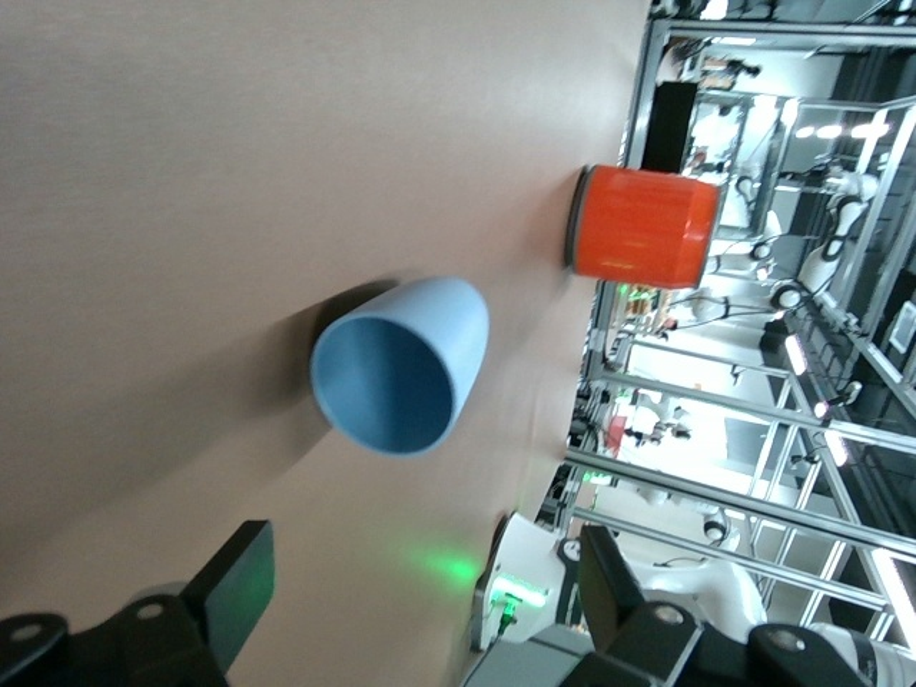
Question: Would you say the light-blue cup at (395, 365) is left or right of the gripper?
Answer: left

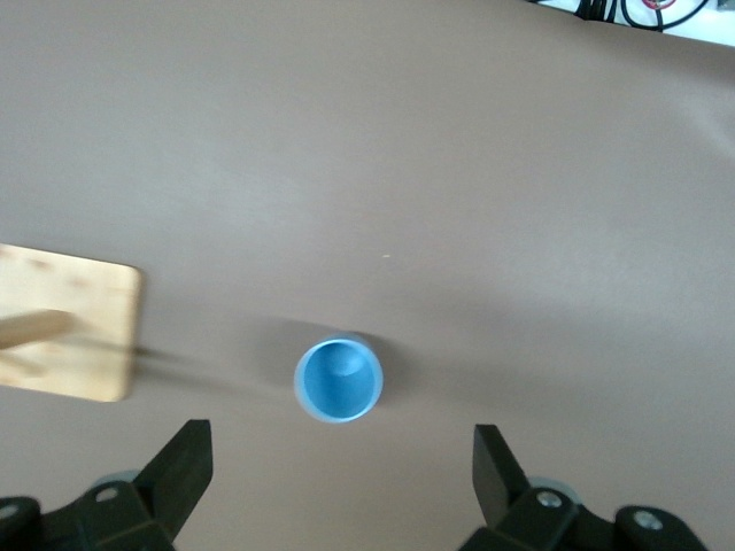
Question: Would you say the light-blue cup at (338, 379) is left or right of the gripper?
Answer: left

